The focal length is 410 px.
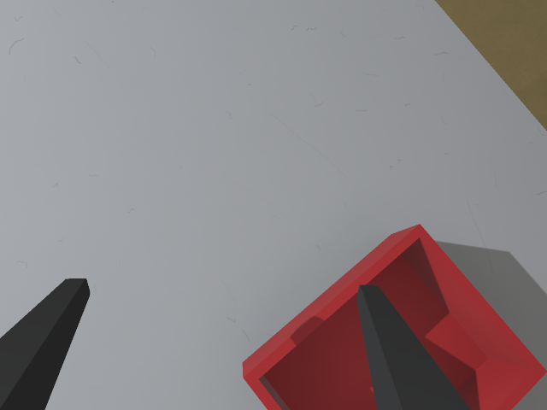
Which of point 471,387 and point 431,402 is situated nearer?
point 431,402

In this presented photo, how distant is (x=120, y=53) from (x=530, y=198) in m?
0.246

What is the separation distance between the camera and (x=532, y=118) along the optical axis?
0.244 m

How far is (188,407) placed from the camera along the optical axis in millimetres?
197

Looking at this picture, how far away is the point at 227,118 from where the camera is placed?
228mm

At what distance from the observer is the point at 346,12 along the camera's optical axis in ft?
0.814

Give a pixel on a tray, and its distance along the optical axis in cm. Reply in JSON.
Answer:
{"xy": [427, 310], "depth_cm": 21.3}

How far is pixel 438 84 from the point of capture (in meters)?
0.243

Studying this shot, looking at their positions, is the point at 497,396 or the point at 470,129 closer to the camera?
the point at 497,396

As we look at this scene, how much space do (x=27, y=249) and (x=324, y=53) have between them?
0.631 ft

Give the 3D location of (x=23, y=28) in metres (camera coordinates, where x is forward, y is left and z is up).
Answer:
(0.229, 0.139, 0.098)

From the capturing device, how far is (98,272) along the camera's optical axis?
0.206 metres

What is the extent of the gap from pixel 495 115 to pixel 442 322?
0.125 metres

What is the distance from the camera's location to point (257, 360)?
177 mm

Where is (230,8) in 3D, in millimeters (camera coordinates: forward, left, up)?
(242, 25, 115)

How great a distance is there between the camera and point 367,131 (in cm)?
23.3

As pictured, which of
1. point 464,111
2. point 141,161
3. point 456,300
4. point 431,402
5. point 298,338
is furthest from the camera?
point 464,111

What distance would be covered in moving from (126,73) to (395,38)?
0.520ft
